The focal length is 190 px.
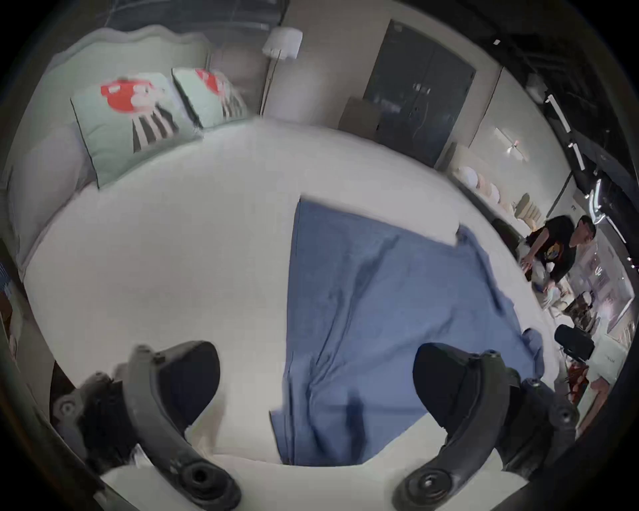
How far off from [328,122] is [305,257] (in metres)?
2.715

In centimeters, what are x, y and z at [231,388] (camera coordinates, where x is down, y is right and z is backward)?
(11.8, -7.8, -12.9)

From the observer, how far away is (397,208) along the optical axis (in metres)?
0.445

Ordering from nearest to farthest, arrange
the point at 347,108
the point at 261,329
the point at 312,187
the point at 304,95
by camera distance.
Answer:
1. the point at 261,329
2. the point at 312,187
3. the point at 347,108
4. the point at 304,95

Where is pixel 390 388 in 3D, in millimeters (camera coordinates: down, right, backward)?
(138, 73, -157)

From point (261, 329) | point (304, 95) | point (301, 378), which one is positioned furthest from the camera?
point (304, 95)

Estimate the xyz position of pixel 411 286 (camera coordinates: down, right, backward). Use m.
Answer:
(0.048, 0.141, -0.268)

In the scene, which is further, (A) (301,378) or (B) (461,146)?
(B) (461,146)

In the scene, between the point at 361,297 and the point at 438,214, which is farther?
the point at 438,214

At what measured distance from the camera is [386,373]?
16.8 centimetres

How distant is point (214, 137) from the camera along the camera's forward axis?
545 millimetres

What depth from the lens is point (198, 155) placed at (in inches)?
16.20

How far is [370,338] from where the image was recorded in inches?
7.69

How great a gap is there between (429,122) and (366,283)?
3.095m

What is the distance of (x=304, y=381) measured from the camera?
0.149 meters

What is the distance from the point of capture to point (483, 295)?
0.302 m

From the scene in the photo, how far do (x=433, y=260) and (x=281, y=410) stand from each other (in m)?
0.348

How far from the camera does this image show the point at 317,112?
212.9 cm

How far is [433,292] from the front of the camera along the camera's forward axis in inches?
10.70

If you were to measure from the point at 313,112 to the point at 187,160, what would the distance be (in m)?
2.470

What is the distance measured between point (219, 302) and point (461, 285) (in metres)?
0.408

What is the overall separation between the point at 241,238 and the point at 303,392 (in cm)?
20.5

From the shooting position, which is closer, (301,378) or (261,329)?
(301,378)
